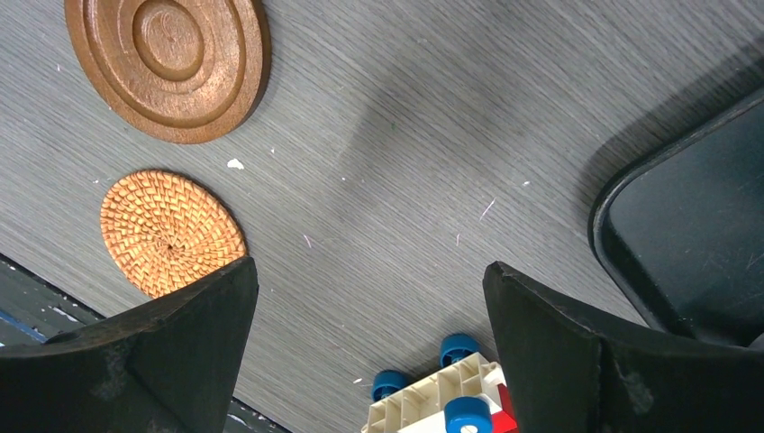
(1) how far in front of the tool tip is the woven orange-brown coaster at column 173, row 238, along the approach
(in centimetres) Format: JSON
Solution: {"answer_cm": 8.0}
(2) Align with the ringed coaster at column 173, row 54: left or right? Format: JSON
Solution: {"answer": "left"}
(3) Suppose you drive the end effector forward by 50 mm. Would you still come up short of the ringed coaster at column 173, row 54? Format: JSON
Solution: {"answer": true}
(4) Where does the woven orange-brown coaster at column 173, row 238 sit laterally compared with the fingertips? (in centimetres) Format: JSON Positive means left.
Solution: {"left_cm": 13.6}
